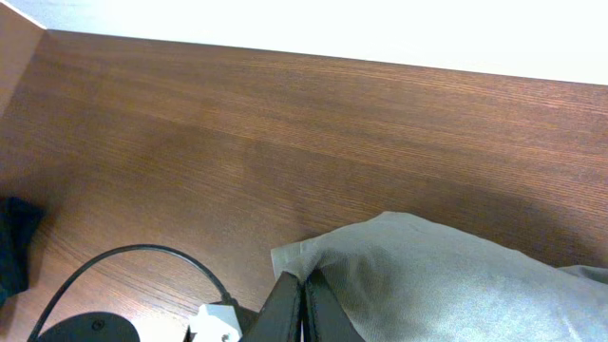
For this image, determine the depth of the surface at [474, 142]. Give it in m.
0.372

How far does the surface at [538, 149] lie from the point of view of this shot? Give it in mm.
350

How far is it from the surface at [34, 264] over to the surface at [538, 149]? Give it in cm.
78.0

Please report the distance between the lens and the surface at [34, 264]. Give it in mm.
531

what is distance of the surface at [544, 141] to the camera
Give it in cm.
35.0

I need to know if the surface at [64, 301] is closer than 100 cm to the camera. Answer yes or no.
yes

